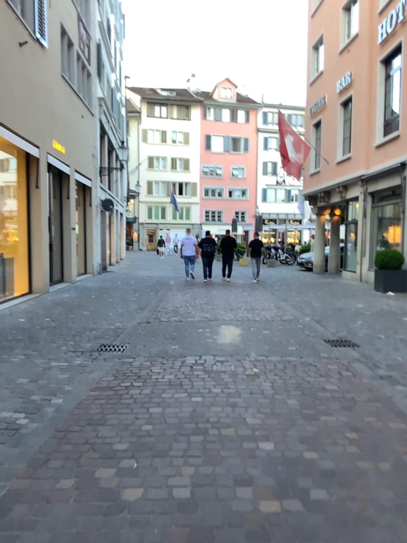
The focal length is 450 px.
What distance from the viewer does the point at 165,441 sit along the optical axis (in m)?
2.78

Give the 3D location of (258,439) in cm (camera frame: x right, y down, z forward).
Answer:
(35, 108, 279)

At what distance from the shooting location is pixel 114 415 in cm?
322

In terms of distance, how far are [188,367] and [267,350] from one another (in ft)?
3.46

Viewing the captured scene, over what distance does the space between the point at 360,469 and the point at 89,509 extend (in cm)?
143

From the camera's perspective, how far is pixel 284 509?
6.77 feet

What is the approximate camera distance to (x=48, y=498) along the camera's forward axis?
7.19ft

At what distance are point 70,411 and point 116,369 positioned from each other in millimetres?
1019

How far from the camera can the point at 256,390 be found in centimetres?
370

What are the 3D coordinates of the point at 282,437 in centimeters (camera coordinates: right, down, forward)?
(50, 108, 282)

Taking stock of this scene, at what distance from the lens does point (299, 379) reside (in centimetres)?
398

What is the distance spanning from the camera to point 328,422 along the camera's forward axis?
306cm

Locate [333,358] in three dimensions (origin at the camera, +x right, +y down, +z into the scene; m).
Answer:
(1.35, 0.96, 4.63)

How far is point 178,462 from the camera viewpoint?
2.50 m

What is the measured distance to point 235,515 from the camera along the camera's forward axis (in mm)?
2010
